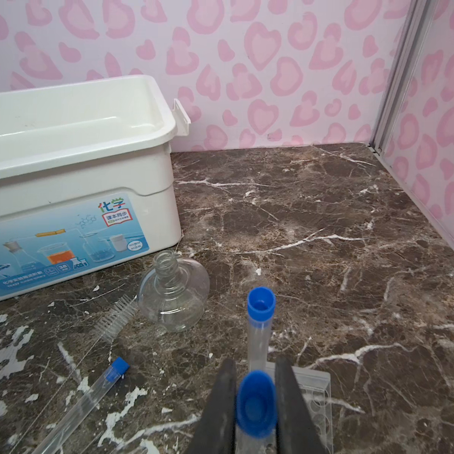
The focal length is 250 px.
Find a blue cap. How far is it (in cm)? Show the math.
Pixel: (261, 297)
Edges: (247, 304), (275, 304)
Span in pixels = 275 - 247 = 28 px
True span ≈ 1.5 cm
Distance = focal length · true span / span in pixels = 250 · 1.5 / 28 = 13.4 cm
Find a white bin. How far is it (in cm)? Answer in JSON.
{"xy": [31, 177], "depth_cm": 23.8}
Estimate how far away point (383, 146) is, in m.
0.641
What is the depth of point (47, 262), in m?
0.307
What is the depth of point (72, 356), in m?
0.278
